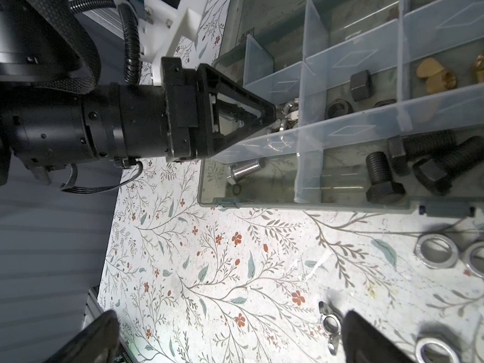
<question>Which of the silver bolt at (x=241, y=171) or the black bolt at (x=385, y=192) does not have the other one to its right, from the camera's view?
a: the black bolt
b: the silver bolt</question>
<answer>a: the black bolt</answer>
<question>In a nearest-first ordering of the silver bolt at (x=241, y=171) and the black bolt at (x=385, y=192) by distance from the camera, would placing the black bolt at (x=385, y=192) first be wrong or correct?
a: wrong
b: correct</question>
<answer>b: correct</answer>
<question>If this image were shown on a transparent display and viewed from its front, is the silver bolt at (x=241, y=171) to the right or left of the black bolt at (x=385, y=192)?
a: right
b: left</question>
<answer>b: left</answer>
